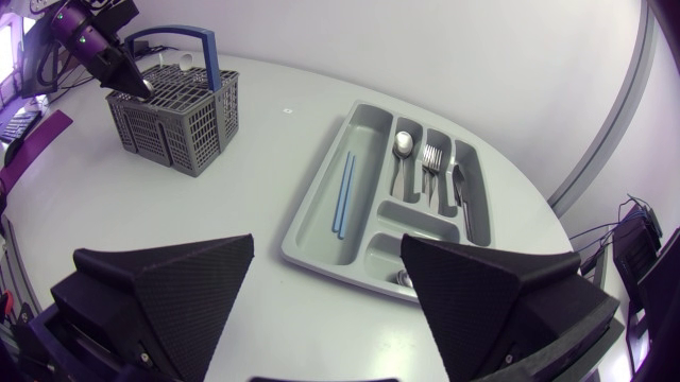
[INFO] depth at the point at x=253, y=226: 0.302m
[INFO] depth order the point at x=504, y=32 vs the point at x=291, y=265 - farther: The point at x=504, y=32
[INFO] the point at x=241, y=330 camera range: 0.206m
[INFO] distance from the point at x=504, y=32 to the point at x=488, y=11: 0.074m
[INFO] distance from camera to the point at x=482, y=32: 0.465m
